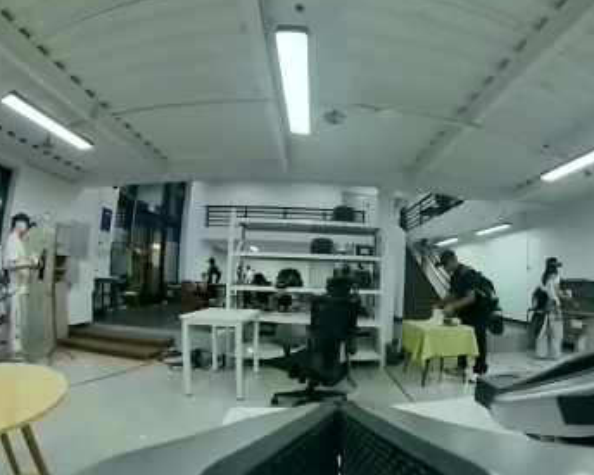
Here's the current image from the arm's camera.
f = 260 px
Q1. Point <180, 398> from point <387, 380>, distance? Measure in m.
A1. Just about 2.141 meters.

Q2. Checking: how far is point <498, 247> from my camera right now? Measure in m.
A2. Depth: 4.922 meters.

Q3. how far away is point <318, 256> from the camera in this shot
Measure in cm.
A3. Looks like 317.9 centimeters.

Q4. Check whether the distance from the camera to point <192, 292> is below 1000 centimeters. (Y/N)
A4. Y

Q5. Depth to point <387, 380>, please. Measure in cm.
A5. Looks like 245.8 centimeters.

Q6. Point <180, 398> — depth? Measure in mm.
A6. The depth is 2066 millimeters.

